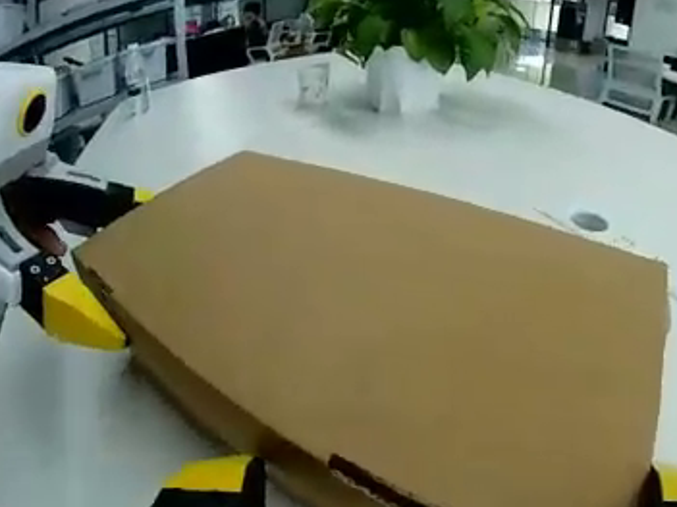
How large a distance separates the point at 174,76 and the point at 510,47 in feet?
6.752

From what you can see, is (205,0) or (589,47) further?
(205,0)

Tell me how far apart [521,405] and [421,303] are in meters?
0.051

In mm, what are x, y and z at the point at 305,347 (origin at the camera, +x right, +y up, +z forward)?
(-11, -30, 127)

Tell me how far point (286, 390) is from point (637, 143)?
75.9cm

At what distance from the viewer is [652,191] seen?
1.355ft

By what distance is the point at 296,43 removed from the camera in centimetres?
521.9

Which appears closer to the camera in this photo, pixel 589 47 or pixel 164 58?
pixel 164 58

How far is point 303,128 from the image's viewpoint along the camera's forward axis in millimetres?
669

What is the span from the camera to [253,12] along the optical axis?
208.46 inches

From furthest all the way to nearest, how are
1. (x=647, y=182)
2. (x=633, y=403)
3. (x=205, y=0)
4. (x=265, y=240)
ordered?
(x=205, y=0) → (x=647, y=182) → (x=265, y=240) → (x=633, y=403)

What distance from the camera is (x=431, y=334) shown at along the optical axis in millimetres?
125

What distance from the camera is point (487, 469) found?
3.30 inches

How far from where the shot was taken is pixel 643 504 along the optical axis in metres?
0.064

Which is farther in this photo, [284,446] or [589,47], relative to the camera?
[589,47]

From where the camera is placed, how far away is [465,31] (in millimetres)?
549

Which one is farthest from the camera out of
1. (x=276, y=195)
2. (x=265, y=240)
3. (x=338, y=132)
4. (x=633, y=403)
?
(x=338, y=132)

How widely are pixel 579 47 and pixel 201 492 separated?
20.088 feet

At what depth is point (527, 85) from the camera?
0.990 meters

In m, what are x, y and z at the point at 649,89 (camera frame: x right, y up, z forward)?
(2.179, 1.289, 2.181)

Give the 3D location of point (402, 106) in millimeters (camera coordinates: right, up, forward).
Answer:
(103, 263, 692)

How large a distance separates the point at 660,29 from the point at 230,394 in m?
5.684

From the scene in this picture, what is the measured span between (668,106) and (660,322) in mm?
3338
